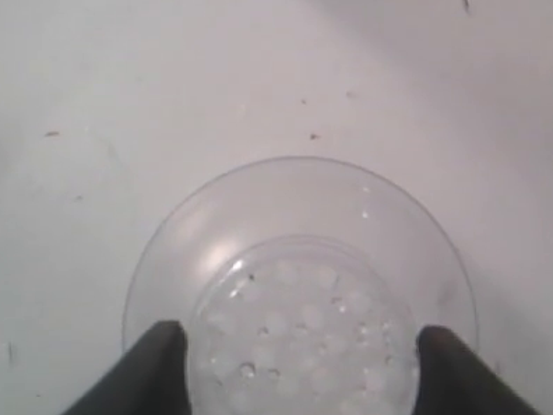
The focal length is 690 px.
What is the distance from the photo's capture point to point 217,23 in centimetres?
18.5

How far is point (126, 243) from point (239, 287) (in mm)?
33

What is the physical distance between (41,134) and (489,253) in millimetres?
121

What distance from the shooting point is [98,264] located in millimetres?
179

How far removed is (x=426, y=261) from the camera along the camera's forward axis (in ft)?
0.575

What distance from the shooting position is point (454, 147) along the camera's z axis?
178 millimetres

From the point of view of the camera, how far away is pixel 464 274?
174 millimetres

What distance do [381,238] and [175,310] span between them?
5.6cm

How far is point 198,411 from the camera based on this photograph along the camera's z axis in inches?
6.41

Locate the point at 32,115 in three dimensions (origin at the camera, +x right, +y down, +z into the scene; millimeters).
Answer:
(-64, -24, 185)

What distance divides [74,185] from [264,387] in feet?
0.237

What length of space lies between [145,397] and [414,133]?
0.112 metres

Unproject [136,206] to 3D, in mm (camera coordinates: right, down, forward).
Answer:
(-37, 0, 181)

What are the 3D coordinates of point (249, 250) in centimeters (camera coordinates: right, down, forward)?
(-0.7, 1.1, 17.3)

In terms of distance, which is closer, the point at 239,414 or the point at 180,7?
the point at 239,414

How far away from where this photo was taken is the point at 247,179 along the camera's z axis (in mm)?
180

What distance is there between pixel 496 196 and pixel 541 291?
2.6 cm

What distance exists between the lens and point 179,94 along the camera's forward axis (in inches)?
7.22

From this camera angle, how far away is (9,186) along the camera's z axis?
0.183 metres
